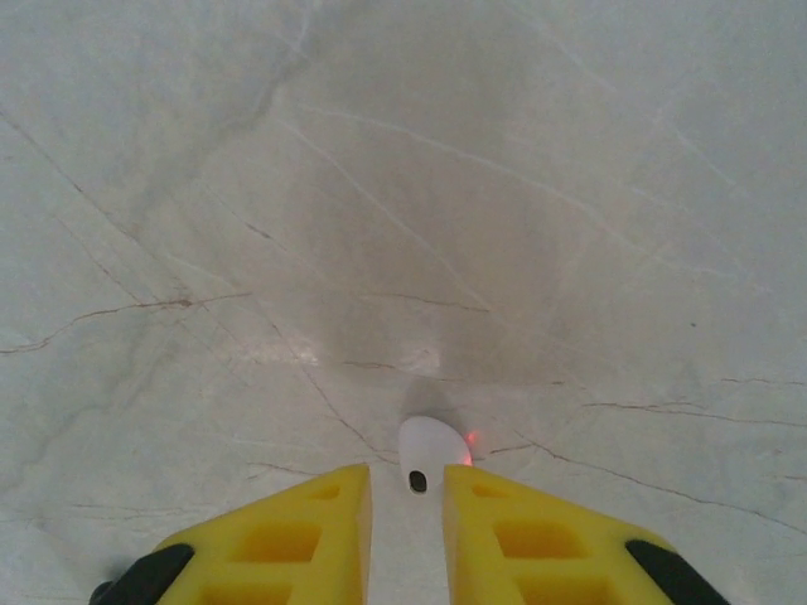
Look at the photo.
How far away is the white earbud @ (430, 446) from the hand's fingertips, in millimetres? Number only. 21
